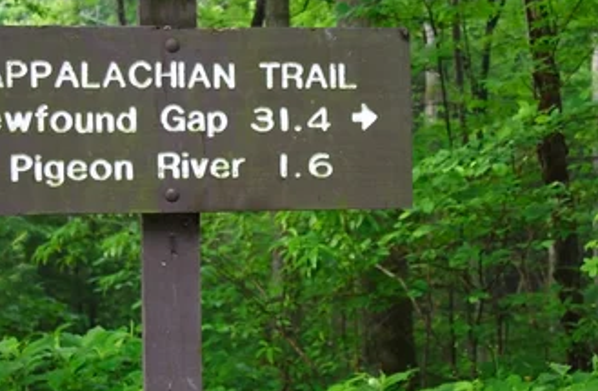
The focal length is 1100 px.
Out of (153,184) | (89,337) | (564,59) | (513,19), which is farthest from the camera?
(513,19)

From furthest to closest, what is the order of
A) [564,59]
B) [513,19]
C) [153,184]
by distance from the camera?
[513,19] > [564,59] > [153,184]

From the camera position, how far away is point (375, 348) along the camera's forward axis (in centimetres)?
925

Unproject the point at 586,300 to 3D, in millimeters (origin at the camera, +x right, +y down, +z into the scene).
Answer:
(3106, 1139, 11844)

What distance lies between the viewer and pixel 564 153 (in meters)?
10.2

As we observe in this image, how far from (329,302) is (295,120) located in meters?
5.62

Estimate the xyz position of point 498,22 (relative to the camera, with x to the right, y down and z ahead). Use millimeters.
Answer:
(2888, -2494, 15698)

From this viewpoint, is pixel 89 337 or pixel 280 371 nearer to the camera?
pixel 89 337

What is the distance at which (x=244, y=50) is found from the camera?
337cm

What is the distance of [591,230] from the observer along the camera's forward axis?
12.1m

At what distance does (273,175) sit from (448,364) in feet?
24.3

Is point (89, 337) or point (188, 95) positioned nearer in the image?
point (188, 95)

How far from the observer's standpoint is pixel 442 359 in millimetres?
12040

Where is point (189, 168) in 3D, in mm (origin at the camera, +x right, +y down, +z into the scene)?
(-330, -83, 3331)

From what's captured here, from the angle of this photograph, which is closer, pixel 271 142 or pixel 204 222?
pixel 271 142

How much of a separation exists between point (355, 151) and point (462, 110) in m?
7.21

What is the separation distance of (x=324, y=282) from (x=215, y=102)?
5422 mm

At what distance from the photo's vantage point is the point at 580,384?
17.0ft

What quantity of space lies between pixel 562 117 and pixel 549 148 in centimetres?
216

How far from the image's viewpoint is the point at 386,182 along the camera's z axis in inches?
135

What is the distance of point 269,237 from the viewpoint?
30.9 feet

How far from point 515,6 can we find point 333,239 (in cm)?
689

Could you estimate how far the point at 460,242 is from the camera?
921cm
